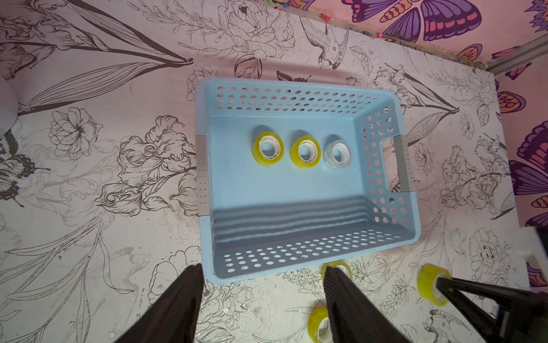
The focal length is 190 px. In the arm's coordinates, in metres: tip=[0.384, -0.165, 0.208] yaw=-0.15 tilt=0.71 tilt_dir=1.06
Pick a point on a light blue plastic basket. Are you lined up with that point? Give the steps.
Light blue plastic basket: pixel (284, 217)
Where the gripper would land, going straight down: (225, 231)
Gap right in the picture ≈ 0.090 m
Gap up in the picture ≈ 0.017 m
Picture right, in the arm's axes = (cos(yaw), sin(yaw)) = (cos(-0.15), sin(-0.15)) = (0.989, -0.149)
Picture up, in the arm's axes = (-sin(yaw), cos(yaw)) = (0.149, 0.989)
Move = gap right × picture right + gap up × picture up = 0.090 × (0.989, -0.149) + 0.017 × (0.149, 0.989) = (0.092, 0.003) m
Target = tip + move = (0.384, -0.165) + (0.092, 0.003) = (0.476, -0.162) m
Length of the move = √(0.092² + 0.003²) = 0.092 m
Lined up (within 0.02 m)? 0.092 ≥ 0.02, so no
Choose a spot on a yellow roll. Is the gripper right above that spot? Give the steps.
Yellow roll: pixel (305, 141)
Where the gripper would land, going straight down: (225, 231)
Gap right in the picture ≈ 0.121 m
Gap up in the picture ≈ 0.131 m
Picture right, in the arm's axes = (cos(yaw), sin(yaw)) = (cos(-0.15), sin(-0.15)) = (0.989, -0.149)
Picture up, in the arm's axes = (-sin(yaw), cos(yaw)) = (0.149, 0.989)
Move = gap right × picture right + gap up × picture up = 0.121 × (0.989, -0.149) + 0.131 × (0.149, 0.989) = (0.139, 0.112) m
Target = tip + move = (0.384, -0.165) + (0.139, 0.112) = (0.523, -0.053) m
Length of the move = √(0.139² + 0.112²) = 0.179 m
Lined up (within 0.02 m)? 0.179 ≥ 0.02, so no
